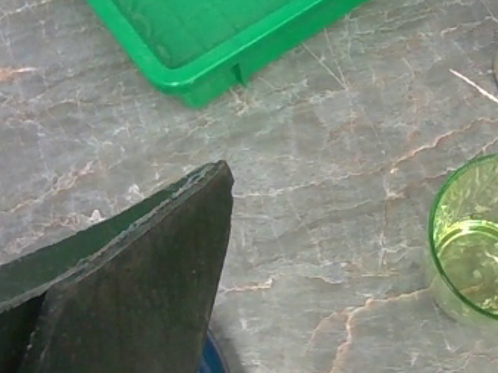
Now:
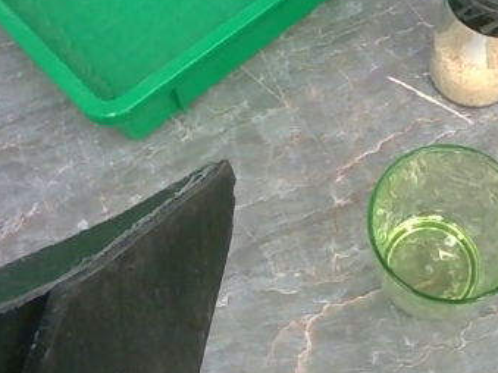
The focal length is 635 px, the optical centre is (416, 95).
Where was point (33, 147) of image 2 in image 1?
[91, 105]
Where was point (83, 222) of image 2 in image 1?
[134, 187]
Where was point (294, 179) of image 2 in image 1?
[348, 166]
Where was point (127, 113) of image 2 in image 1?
[189, 84]
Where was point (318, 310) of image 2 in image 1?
[360, 303]
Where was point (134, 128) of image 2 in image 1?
[193, 98]
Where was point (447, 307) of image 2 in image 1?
out of view
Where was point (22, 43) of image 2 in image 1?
[92, 0]
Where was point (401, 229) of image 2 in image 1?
[453, 230]
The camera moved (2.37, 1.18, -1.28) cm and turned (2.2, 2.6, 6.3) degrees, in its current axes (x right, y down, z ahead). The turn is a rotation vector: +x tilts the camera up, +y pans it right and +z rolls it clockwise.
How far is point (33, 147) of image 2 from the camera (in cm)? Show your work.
In image 1: (91, 105)
Lens distortion: too large to triangulate
Depth: about 40.5 cm
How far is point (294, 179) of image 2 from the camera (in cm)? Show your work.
In image 1: (348, 166)
Lens distortion: small
Corrected for the turn = (348, 166) rotated by (-2.2, -2.6, -6.3) degrees = (328, 200)
Shift in x = 328 - 294 = 34 px
Pixels from centre = 328 - 416 = -88 px
Depth = (focal length * move right - pixels from centre * move ahead) / shift = (635 * 2.37 - (-88) * (-1.28)) / 34 = (1504.95 - 112.64) / 34 = 1392.31 / 34 = 41.0 cm
